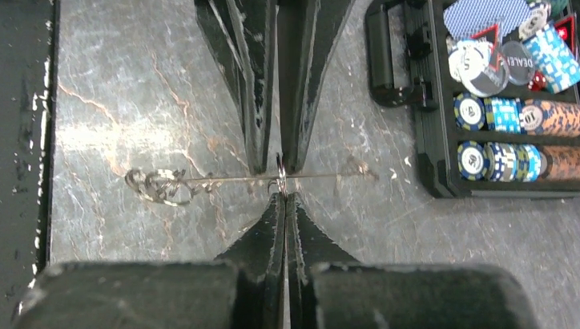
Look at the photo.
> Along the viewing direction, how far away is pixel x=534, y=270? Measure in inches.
16.3 in
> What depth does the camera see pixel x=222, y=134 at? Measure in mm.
339 mm
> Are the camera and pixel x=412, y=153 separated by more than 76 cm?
no
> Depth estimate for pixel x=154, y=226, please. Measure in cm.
30.8 cm
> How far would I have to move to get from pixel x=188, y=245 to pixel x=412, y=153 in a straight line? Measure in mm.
259 mm
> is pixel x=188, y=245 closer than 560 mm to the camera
yes
